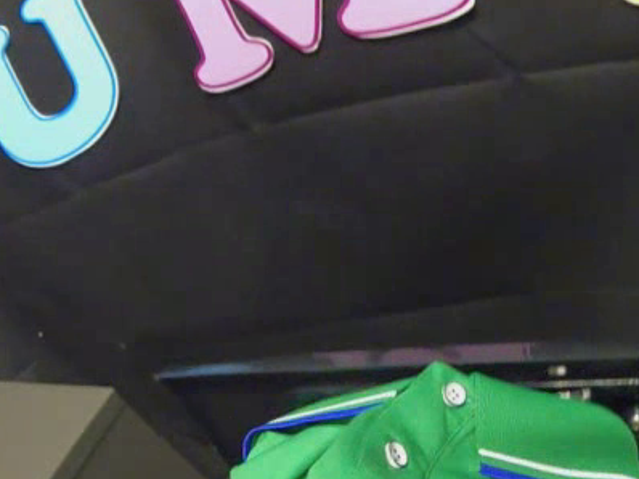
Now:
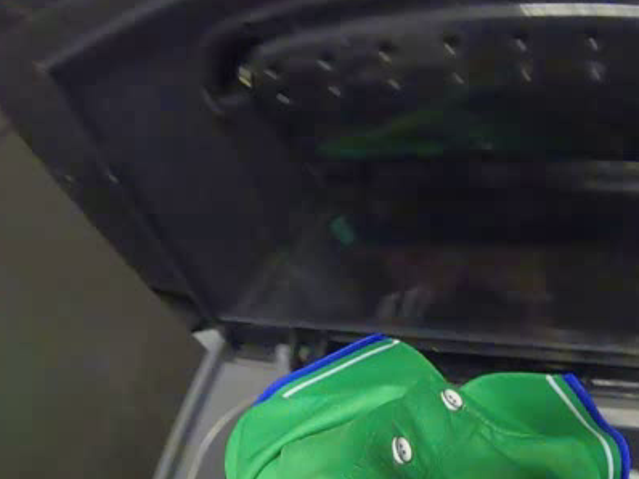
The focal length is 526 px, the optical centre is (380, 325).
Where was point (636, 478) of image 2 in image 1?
out of view
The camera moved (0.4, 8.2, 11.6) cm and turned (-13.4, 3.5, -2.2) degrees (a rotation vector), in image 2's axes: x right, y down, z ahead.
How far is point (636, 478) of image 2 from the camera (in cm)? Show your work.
Same point in image 1: out of view, so can't triangulate
Depth ≈ 23.8 cm
